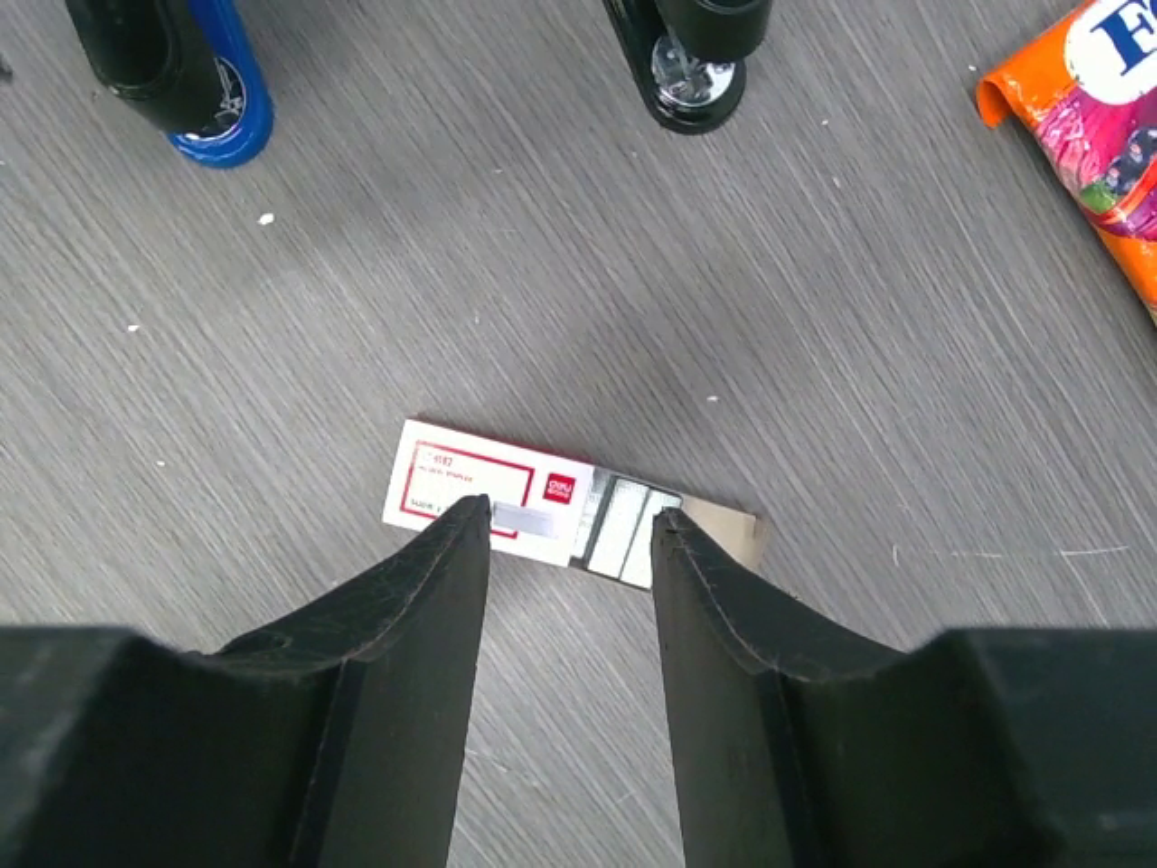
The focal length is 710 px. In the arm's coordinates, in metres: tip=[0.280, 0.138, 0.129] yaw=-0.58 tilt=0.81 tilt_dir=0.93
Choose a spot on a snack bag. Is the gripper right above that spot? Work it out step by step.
Snack bag: pixel (1081, 82)
Going straight down, the gripper lands at: (555, 463)
Gap right in the image ~ 0.178 m
Gap up in the image ~ 0.132 m
Image right, in the arm's axes = (cos(yaw), sin(yaw)) = (cos(-0.58), sin(-0.58)) = (0.836, -0.548)
Image up, in the arm's axes = (-sin(yaw), cos(yaw)) = (0.548, 0.836)
Move = gap right * image right + gap up * image up = 0.178 * (0.836, -0.548) + 0.132 * (0.548, 0.836) = (0.221, 0.013) m
Target = tip + move = (0.280, 0.138) + (0.221, 0.013) = (0.501, 0.151) m
Distance to move = sqrt(0.221**2 + 0.013**2) = 0.221 m
Lined up (within 0.02 m)? 0.221 >= 0.02, so no
